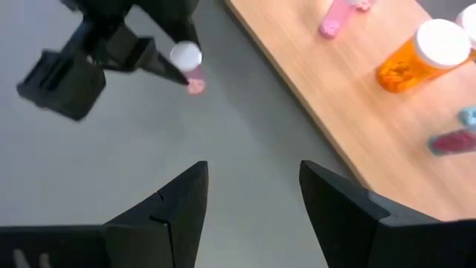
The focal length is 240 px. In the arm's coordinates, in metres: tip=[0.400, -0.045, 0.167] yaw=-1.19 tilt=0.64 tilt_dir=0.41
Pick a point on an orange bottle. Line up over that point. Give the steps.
Orange bottle: pixel (433, 51)
Where the gripper would land: (247, 193)
Gap right in the image: about 0.152 m
Gap up in the image: about 0.109 m
Image right, in the arm's axes = (cos(yaw), sin(yaw)) = (cos(-1.19), sin(-1.19)) = (0.372, -0.928)
Image up, in the arm's axes = (-sin(yaw), cos(yaw)) = (0.928, 0.372)
Move = gap right * image right + gap up * image up = 0.152 * (0.372, -0.928) + 0.109 * (0.928, 0.372) = (0.158, -0.101) m
Goal = tip + move = (0.400, -0.045) + (0.158, -0.101) = (0.558, -0.146) m
Length of the move = sqrt(0.158^2 + (-0.101)^2) = 0.188 m
Lined up before the move (within 0.02 m)? 0.188 >= 0.02, so no
